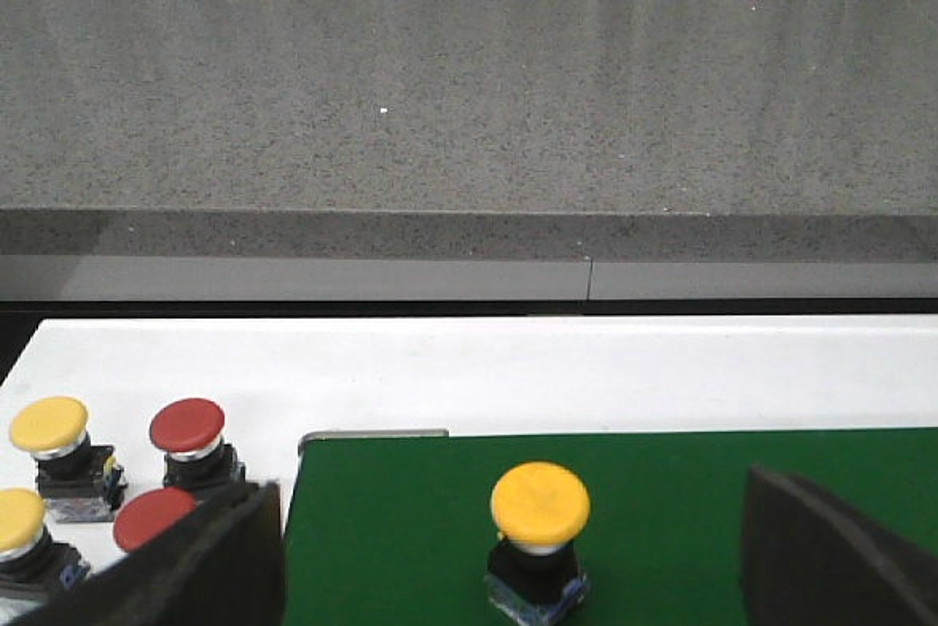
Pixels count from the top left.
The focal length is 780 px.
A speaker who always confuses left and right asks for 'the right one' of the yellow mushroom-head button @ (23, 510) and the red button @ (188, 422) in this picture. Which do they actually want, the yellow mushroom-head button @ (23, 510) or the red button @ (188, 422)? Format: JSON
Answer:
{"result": "the yellow mushroom-head button"}
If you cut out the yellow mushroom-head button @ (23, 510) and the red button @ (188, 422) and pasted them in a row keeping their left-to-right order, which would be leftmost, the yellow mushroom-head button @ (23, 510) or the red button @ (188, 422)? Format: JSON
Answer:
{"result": "the yellow mushroom-head button"}
